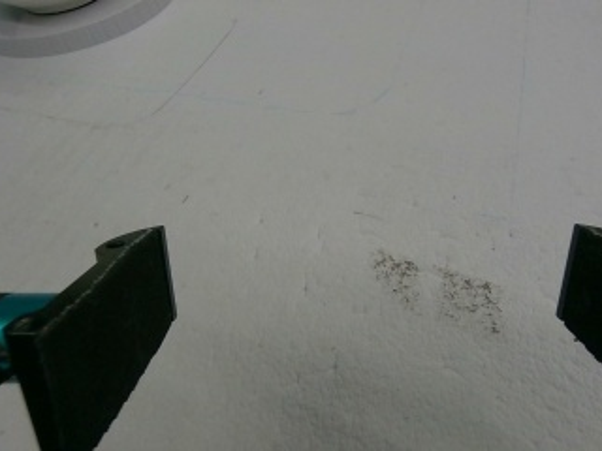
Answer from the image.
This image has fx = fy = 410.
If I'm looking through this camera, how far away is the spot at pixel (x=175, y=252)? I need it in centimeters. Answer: 18.4 centimeters
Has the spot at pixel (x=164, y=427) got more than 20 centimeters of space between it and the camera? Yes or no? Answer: No
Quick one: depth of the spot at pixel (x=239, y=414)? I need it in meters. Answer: 0.139 meters
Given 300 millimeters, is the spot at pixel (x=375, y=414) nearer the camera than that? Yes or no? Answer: Yes
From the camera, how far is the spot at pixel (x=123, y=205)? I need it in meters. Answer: 0.207 meters
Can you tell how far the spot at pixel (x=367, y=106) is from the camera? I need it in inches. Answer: 9.0 inches
